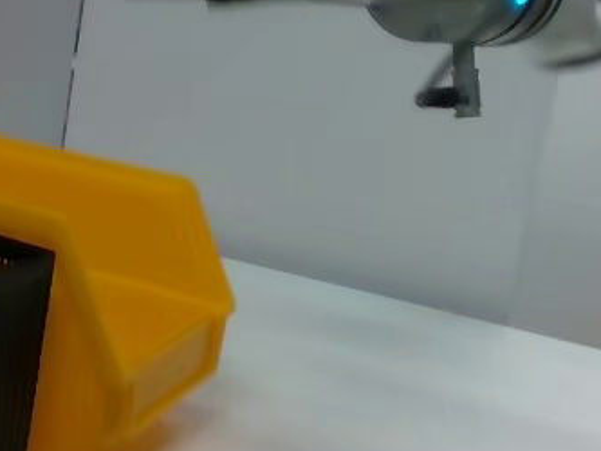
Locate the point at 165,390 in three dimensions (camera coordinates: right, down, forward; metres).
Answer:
(-0.062, 0.075, 0.502)

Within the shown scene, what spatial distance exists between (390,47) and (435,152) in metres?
0.091

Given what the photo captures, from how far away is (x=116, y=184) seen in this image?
565 mm

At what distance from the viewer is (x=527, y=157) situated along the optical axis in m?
0.879

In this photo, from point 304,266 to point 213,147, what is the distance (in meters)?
0.127

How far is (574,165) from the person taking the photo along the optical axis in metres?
2.848

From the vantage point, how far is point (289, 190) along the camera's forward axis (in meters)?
0.924

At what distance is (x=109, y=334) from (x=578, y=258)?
8.419ft

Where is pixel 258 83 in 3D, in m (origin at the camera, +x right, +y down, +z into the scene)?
(-0.034, -0.118, 0.913)

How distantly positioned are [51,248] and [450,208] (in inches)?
20.30

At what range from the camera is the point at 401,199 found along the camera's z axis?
904 mm

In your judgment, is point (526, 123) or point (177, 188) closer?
point (177, 188)

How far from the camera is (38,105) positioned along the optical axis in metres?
0.896

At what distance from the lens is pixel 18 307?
408mm

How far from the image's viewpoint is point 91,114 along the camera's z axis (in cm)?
94.9

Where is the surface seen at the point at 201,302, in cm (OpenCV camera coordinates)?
(-5.1, 4.0, 56.6)

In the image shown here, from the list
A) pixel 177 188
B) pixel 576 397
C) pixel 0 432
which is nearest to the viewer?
pixel 0 432

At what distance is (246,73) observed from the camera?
91.3cm

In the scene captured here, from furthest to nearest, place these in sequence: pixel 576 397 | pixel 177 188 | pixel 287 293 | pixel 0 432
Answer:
pixel 287 293, pixel 576 397, pixel 177 188, pixel 0 432

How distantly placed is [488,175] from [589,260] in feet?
6.825

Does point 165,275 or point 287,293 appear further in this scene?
point 287,293

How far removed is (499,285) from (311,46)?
245mm

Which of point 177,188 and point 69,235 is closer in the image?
point 69,235
